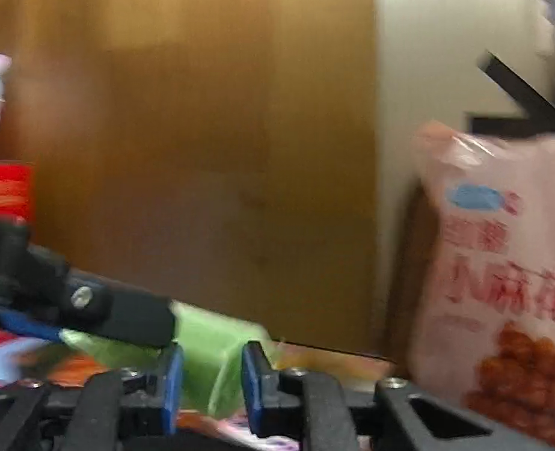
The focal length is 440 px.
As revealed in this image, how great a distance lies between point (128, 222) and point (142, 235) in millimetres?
20

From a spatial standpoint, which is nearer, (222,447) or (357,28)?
(222,447)

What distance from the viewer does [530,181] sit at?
0.880 ft

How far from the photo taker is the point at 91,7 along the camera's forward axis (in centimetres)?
41.1

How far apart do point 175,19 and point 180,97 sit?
77 mm

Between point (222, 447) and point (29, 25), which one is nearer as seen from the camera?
point (222, 447)

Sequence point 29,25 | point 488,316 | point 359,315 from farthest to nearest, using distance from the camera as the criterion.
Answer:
point 29,25 > point 359,315 > point 488,316

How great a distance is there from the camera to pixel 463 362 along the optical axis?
0.27 m

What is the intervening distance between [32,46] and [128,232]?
0.855 ft

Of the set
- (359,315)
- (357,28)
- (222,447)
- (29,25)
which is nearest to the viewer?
(222,447)

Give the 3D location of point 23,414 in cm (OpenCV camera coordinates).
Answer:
(-4.5, 3.5, 6.7)

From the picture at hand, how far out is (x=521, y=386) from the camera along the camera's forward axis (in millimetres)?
242

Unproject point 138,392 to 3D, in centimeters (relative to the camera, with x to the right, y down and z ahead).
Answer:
(-3.0, 3.7, 9.2)

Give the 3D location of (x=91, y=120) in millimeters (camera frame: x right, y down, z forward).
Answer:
(-187, -110, 423)

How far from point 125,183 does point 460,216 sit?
0.992ft

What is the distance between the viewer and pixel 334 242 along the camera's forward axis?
367 millimetres

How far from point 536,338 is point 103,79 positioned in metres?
0.43

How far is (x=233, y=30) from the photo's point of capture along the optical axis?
363 mm

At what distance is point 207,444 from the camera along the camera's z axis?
175 millimetres

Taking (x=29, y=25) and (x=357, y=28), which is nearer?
(x=357, y=28)

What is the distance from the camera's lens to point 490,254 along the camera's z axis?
0.27 m

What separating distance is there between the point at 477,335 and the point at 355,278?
12.7 centimetres

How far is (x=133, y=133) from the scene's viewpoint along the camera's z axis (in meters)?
0.41
